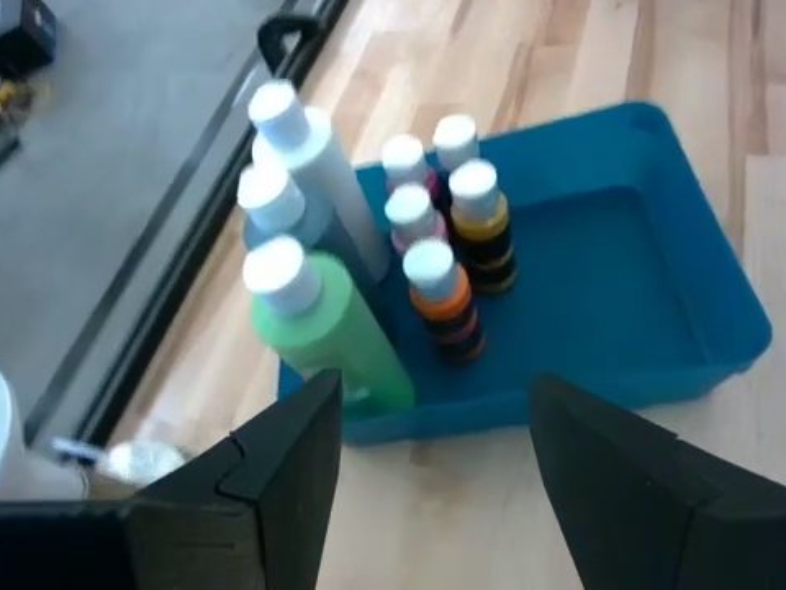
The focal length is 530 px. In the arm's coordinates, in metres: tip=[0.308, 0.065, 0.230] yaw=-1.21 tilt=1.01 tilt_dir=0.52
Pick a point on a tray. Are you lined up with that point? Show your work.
Tray: pixel (686, 320)
Going straight down, the gripper lands at: (509, 579)
Error right in the image ~ 0.127 m
Error up in the image ~ 0.136 m
Image right, in the arm's axes = (cos(yaw), sin(yaw)) = (cos(-1.21), sin(-1.21)) = (0.353, -0.936)
Image up, in the arm's axes = (-sin(yaw), cos(yaw)) = (0.936, 0.353)
Move = error right * image right + error up * image up = 0.127 * (0.353, -0.936) + 0.136 * (0.936, 0.353) = (0.172, -0.071) m
New position = tip + move = (0.308, 0.065) + (0.172, -0.071) = (0.480, -0.006) m
Distance to move = sqrt(0.172**2 + (-0.071)**2) = 0.186 m
Lined up (within 0.02 m)? 0.186 >= 0.02, so no
